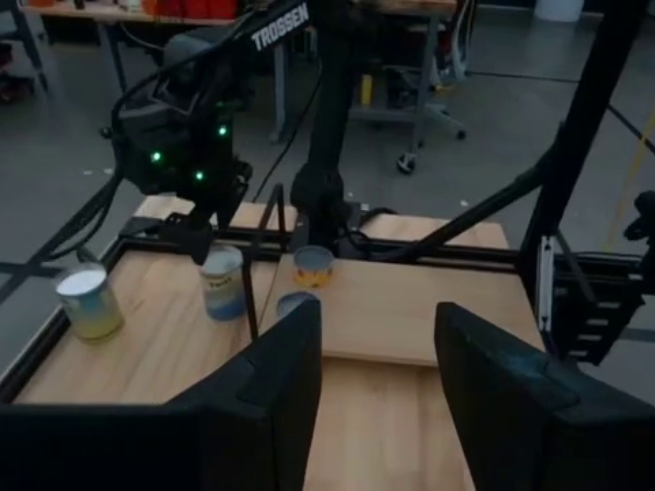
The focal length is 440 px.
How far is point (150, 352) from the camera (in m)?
0.634
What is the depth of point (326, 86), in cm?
63.4
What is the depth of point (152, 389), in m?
0.589
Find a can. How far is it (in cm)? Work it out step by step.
Location: (85, 292)
Endpoints: (76, 268), (104, 340)
Apparent size = √((104 − 76)² + (340 − 268)²) = 77 px
Actual size ≈ 11.2 cm
Depth = focal length × actual size ÷ apparent size = 440 × 11.2 ÷ 77 = 64.0 cm
